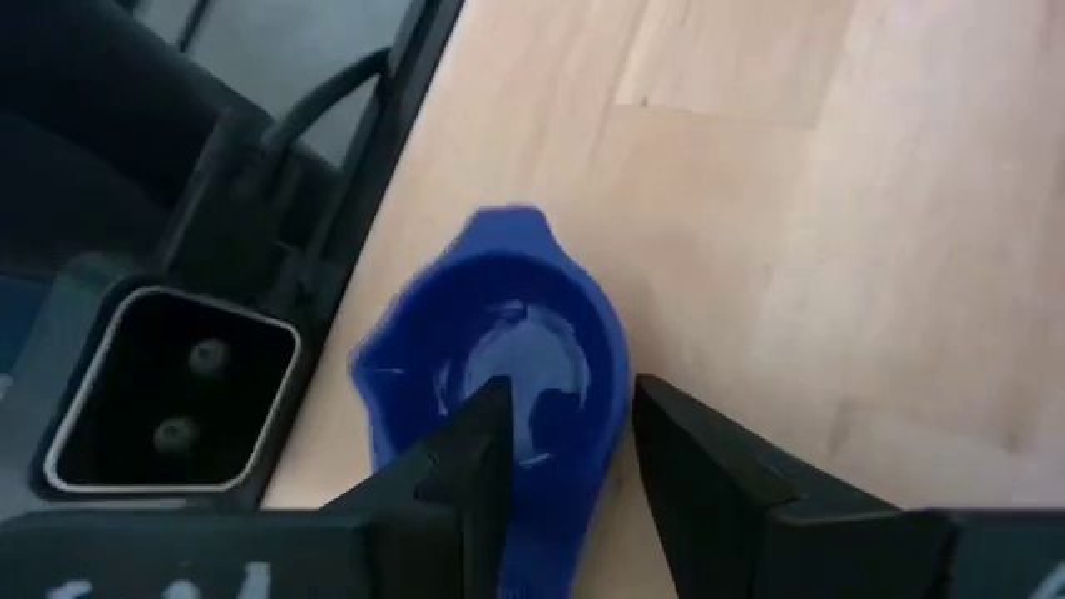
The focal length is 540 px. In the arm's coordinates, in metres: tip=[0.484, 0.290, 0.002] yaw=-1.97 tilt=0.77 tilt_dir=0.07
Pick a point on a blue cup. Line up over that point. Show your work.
Blue cup: pixel (498, 366)
Where the gripper would land: (577, 391)
Gap right in the image: about -0.014 m
Gap up in the image: about 0.005 m
Image right, in the arm's axes = (cos(yaw), sin(yaw)) = (cos(-1.97), sin(-1.97)) = (-0.389, -0.921)
Image up, in the arm's axes = (-sin(yaw), cos(yaw)) = (0.921, -0.389)
Move = gap right * image right + gap up * image up = -0.014 * (-0.389, -0.921) + 0.005 * (0.921, -0.389) = (0.010, 0.011) m
Target = tip + move = (0.484, 0.290) + (0.010, 0.011) = (0.494, 0.301) m
Distance to move = sqrt(0.010^2 + 0.011^2) = 0.015 m
Lined up before moving (within 0.02 m)? 0.015 < 0.02, so yes
